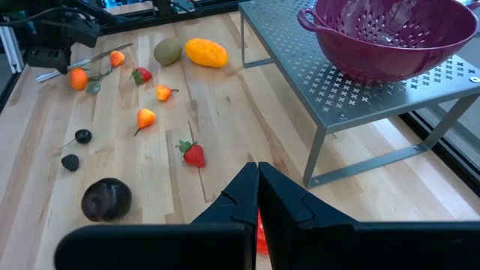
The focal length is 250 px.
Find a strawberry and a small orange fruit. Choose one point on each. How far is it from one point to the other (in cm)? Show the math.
Strawberry: pixel (192, 150), depth ≈ 37.7 cm
Small orange fruit: pixel (79, 78), depth ≈ 50.0 cm
Difference across the image ≈ 29.3 cm
Depth difference = 50.0 − 37.7 = 12.3 cm
Straight-line distance = √(difference across the image² + depth difference²) = √(29.3² + 12.3²) = 31.8 cm
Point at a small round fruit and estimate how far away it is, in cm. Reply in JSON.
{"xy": [107, 196], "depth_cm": 30.6}
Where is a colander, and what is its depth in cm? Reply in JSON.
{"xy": [387, 38], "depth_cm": 30.3}
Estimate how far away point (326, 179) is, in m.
0.358
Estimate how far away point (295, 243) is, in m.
0.059
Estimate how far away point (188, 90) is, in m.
0.503
